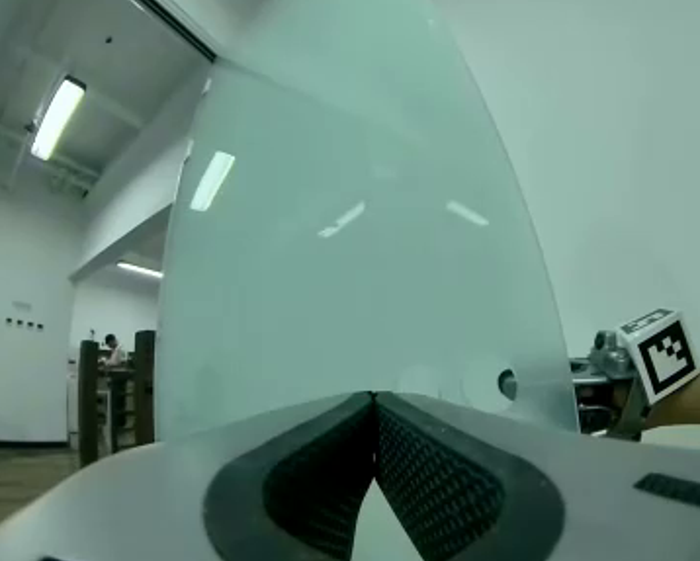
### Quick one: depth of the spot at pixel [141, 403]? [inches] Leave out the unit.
61.4

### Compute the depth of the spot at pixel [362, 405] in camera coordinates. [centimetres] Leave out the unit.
10.2

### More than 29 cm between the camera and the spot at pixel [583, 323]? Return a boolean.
True

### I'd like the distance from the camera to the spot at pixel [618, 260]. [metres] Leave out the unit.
0.465

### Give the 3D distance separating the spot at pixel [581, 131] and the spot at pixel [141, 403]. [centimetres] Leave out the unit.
236.5

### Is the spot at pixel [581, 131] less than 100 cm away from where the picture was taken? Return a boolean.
True

